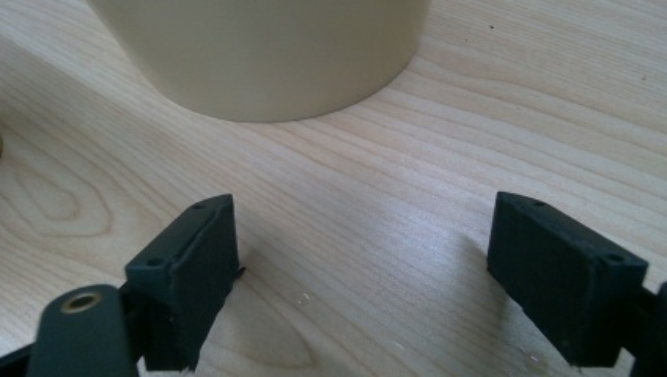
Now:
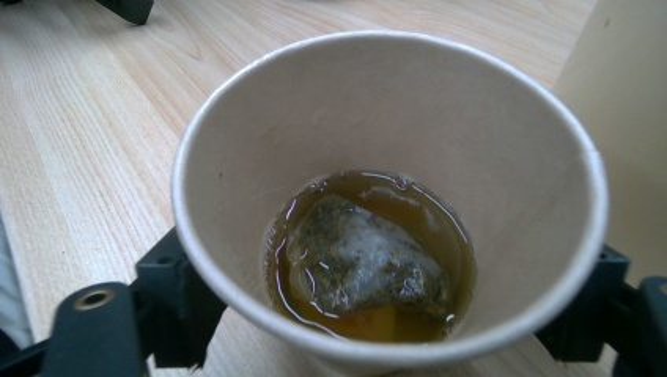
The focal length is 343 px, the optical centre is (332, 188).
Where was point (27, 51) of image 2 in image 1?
out of view
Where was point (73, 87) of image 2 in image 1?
out of view
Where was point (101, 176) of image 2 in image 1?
out of view
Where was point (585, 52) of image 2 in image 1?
out of view
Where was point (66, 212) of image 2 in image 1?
out of view
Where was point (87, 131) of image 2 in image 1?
out of view
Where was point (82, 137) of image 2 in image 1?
out of view
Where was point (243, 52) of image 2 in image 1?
out of view
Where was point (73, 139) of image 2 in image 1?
out of view
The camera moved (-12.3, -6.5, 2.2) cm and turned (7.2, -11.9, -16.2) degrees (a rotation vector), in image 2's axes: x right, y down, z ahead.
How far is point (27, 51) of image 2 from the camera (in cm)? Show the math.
In image 1: out of view, so can't triangulate
Depth ≈ 24.0 cm
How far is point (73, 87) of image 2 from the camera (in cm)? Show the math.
In image 1: out of view, so can't triangulate
Depth ≈ 21.2 cm
